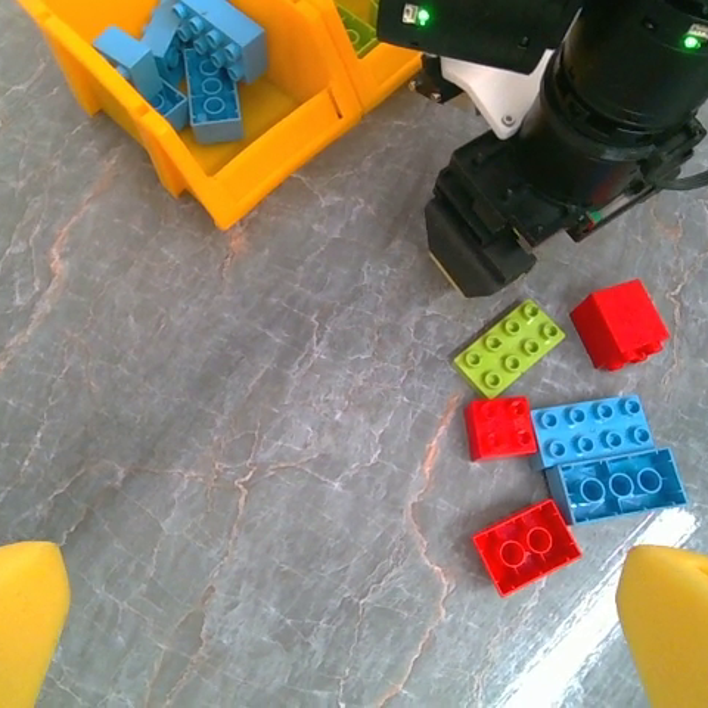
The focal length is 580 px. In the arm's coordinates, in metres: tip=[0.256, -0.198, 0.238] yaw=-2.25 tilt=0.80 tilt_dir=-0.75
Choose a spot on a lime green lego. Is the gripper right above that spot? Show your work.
Lime green lego: at (496, 360)
Where the gripper would land: (318, 567)
Gap right in the image ≈ 0.104 m
Gap up in the image ≈ 0.112 m
Image right, in the arm's axes = (cos(yaw), sin(yaw)) = (cos(-2.25), sin(-2.25)) = (-0.628, -0.778)
Image up, in the arm's axes = (-sin(yaw), cos(yaw)) = (0.778, -0.628)
Move = gap right · image right + gap up · image up = 0.104 · (-0.628, -0.778) + 0.112 · (0.778, -0.628) = (0.022, -0.151) m
Target = tip + move = (0.256, -0.198) + (0.022, -0.151) = (0.278, -0.349) m
Length of the move = √(0.022² + (-0.151)²) = 0.153 m
Lined up (within 0.02 m)? 0.153 ≥ 0.02, so no
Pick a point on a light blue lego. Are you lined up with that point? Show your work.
Light blue lego: at (217, 30)
Where the gripper would land: (318, 567)
Gap right in the image ≈ -0.063 m
Gap up in the image ≈ 0.307 m
Image right, in the arm's axes = (cos(yaw), sin(yaw)) = (cos(-2.25), sin(-2.25)) = (-0.628, -0.778)
Image up, in the arm's axes = (-sin(yaw), cos(yaw)) = (0.778, -0.628)
Move = gap right · image right + gap up · image up = -0.063 · (-0.628, -0.778) + 0.307 · (0.778, -0.628) = (0.278, -0.144) m
Target = tip + move = (0.256, -0.198) + (0.278, -0.144) = (0.534, -0.342) m
Length of the move = √(0.278² + (-0.144)²) = 0.313 m
Lined up (within 0.02 m)? 0.313 ≥ 0.02, so no
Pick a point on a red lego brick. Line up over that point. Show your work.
Red lego brick: at (525, 546)
Where the gripper would land: (318, 567)
Gap right in the image ≈ 0.106 m
Gap up in the image ≈ 0.009 m
Image right, in the arm's axes = (cos(yaw), sin(yaw)) = (cos(-2.25), sin(-2.25)) = (-0.628, -0.778)
Image up, in the arm's axes = (-sin(yaw), cos(yaw)) = (0.778, -0.628)
Move = gap right · image right + gap up · image up = 0.106 · (-0.628, -0.778) + 0.009 · (0.778, -0.628) = (-0.060, -0.088) m
Target = tip + move = (0.256, -0.198) + (-0.060, -0.088) = (0.196, -0.286) m
Length of the move = √((-0.060)² + (-0.088)²) = 0.107 m
Already lined up (within 0.02 m)? 0.107 ≥ 0.02, so no
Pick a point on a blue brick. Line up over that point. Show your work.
Blue brick: at (633, 483)
Where the gripper would land: (318, 567)
Gap right in the image ≈ 0.166 m
Gap up in the image ≈ 0.039 m
Image right, in the arm's axes = (cos(yaw), sin(yaw)) = (cos(-2.25), sin(-2.25)) = (-0.628, -0.778)
Image up, in the arm's axes = (-sin(yaw), cos(yaw)) = (0.778, -0.628)
Move = gap right · image right + gap up · image up = 0.166 · (-0.628, -0.778) + 0.039 · (0.778, -0.628) = (-0.074, -0.154) m
Target = tip + move = (0.256, -0.198) + (-0.074, -0.154) = (0.182, -0.352) m
Length of the move = √((-0.074)² + (-0.154)²) = 0.171 m
Already lined up (within 0.02 m)? 0.171 ≥ 0.02, so no
